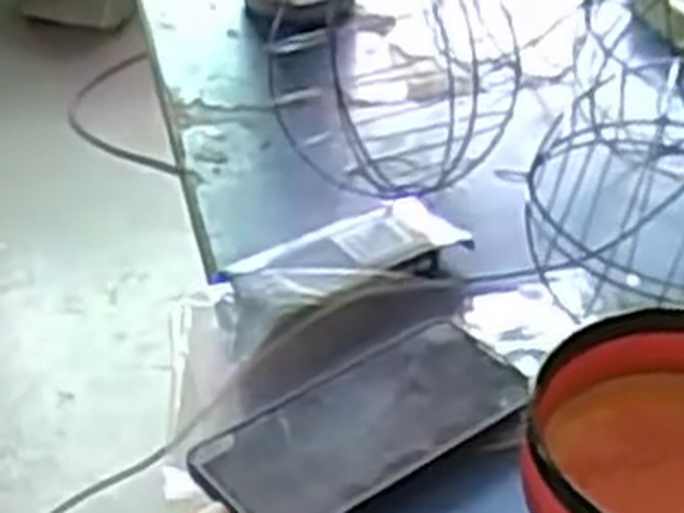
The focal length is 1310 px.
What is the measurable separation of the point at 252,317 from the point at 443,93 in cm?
33.1

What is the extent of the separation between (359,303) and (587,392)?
144 mm

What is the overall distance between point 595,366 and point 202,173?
0.337 m

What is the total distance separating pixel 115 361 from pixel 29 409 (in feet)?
0.423

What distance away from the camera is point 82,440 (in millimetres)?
1671

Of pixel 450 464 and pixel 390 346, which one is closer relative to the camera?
pixel 450 464

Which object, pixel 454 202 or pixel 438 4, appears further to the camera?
pixel 438 4

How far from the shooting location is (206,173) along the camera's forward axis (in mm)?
849

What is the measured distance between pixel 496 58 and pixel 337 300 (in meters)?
0.301

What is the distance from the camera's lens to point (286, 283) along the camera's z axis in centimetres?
68.8

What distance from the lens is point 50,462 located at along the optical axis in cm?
161.9

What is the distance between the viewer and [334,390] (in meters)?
0.647

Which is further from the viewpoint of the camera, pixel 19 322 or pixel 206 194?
pixel 19 322

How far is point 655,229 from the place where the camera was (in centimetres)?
79.3

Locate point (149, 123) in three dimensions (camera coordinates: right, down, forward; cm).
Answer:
(-33.7, -23.2, 229.0)

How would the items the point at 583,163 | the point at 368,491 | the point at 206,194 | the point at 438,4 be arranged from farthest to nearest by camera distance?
1. the point at 438,4
2. the point at 206,194
3. the point at 583,163
4. the point at 368,491

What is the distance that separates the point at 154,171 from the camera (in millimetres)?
2254

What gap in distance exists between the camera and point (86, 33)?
2.892m

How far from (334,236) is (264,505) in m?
0.195

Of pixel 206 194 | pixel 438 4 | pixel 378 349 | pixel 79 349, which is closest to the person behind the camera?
pixel 378 349

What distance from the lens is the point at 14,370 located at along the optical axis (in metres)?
1.784

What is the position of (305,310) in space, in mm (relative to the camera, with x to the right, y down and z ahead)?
(-20, 28, 690)

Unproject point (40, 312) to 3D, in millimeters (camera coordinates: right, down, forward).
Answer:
(-434, 80, 1869)
